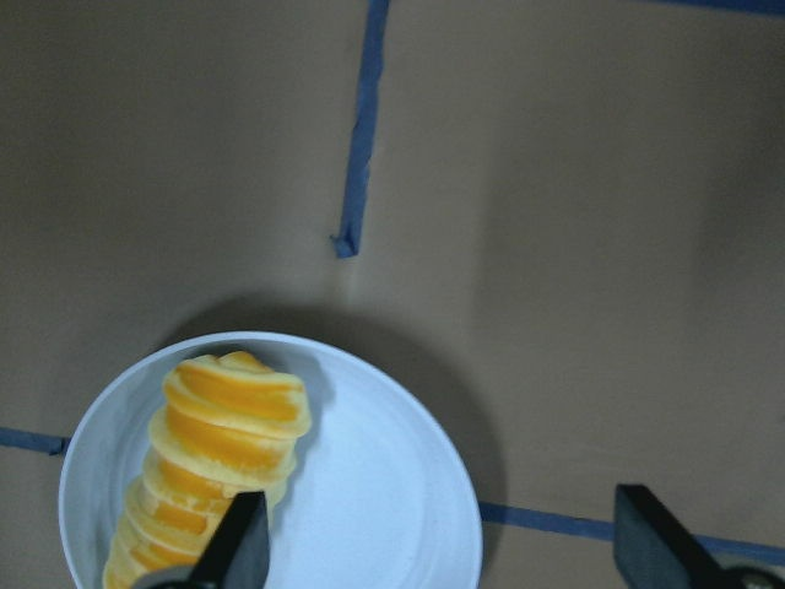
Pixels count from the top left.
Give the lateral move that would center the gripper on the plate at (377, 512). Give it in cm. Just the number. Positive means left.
2.1
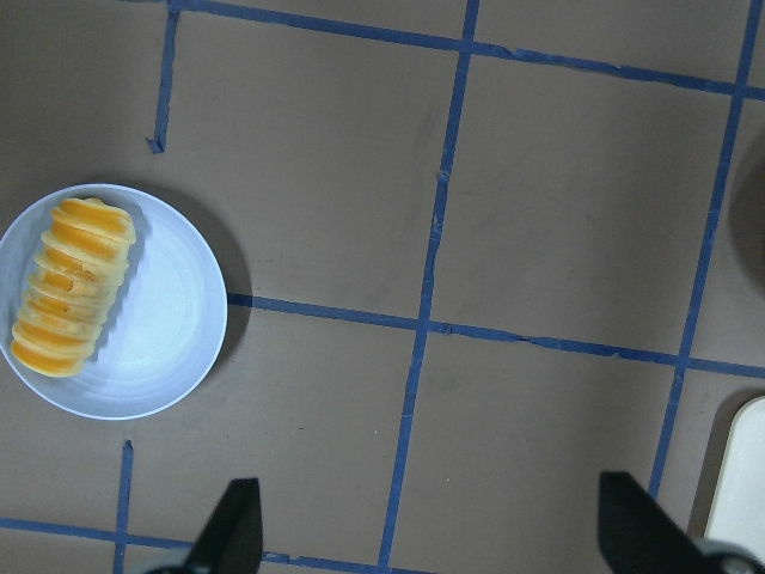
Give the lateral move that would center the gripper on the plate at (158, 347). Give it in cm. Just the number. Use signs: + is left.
21.5
